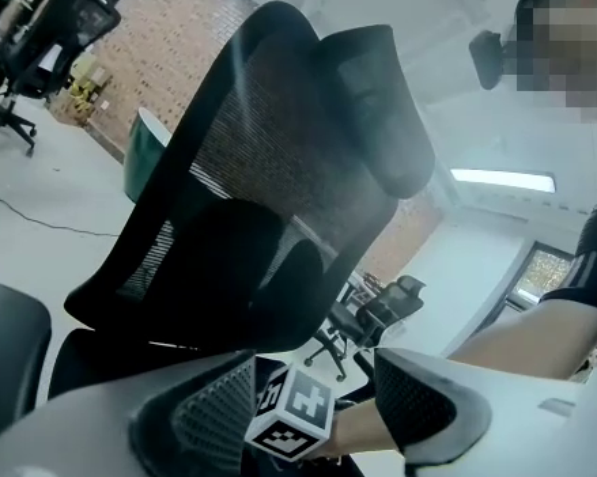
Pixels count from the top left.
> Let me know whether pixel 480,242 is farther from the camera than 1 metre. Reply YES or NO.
YES
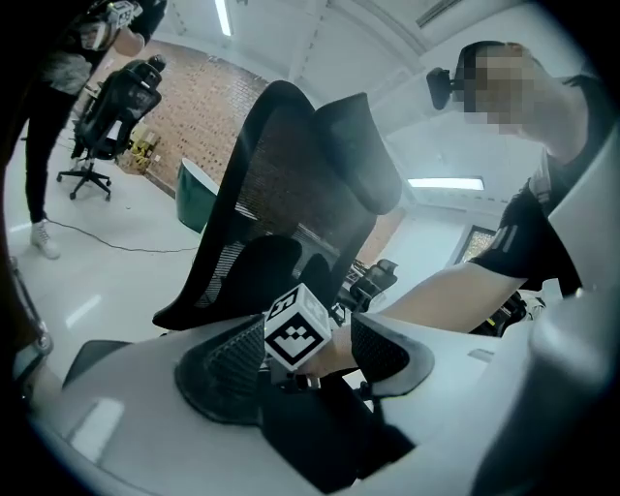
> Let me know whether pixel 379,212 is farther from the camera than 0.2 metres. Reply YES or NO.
YES
